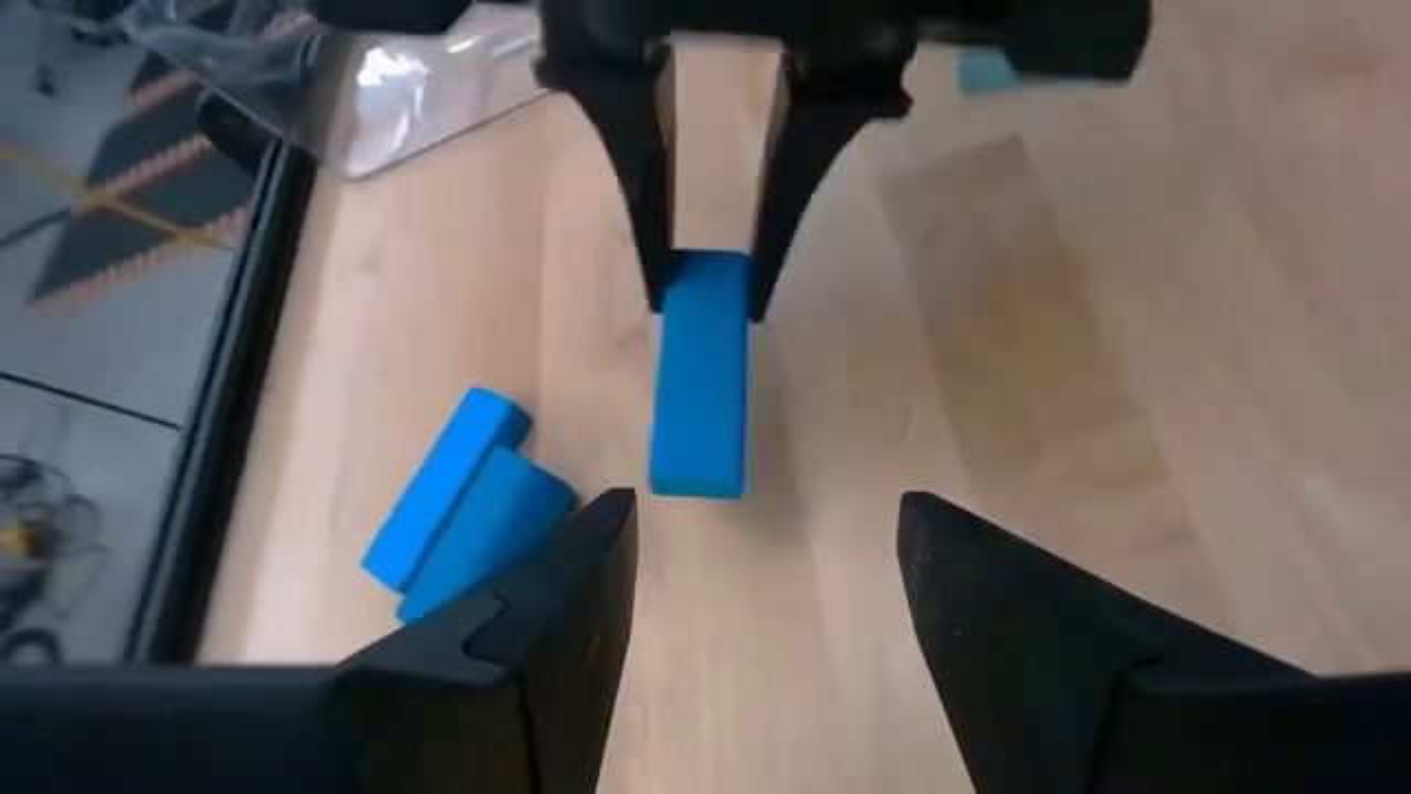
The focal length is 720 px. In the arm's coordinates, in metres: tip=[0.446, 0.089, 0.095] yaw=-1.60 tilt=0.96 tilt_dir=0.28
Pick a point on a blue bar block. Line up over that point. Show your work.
Blue bar block: pixel (702, 367)
Where the gripper would land: (896, 652)
Gap right in the image: about -0.034 m
Gap up in the image: about 0.066 m
Image right, in the arm's axes = (cos(yaw), sin(yaw)) = (cos(-1.60), sin(-1.60)) = (-0.029, -1.000)
Image up, in the arm's axes = (-sin(yaw), cos(yaw)) = (1.000, -0.029)
Move = gap right * image right + gap up * image up = -0.034 * (-0.029, -1.000) + 0.066 * (1.000, -0.029) = (0.067, 0.032) m
Goal = tip + move = (0.446, 0.089) + (0.067, 0.032) = (0.513, 0.121) m
Distance to move = sqrt(0.067^2 + 0.032^2) = 0.074 m
Lined up before the move (within 0.02 m)? 0.074 >= 0.02, so no
